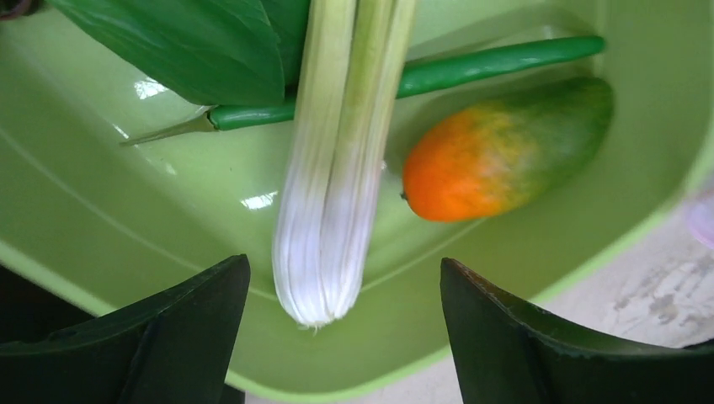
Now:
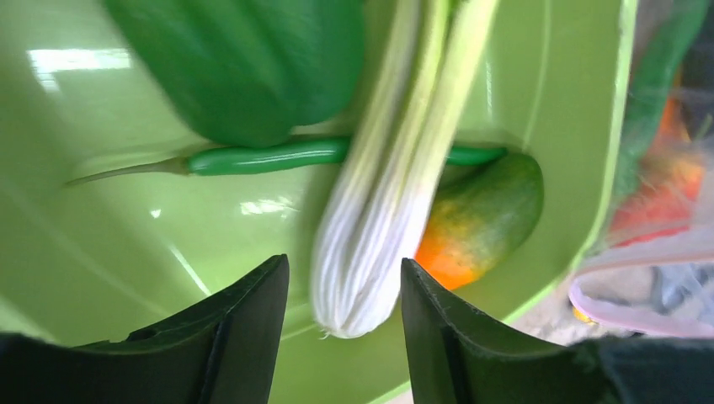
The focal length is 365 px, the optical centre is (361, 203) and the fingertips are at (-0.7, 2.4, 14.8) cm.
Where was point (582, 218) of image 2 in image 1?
[690, 115]
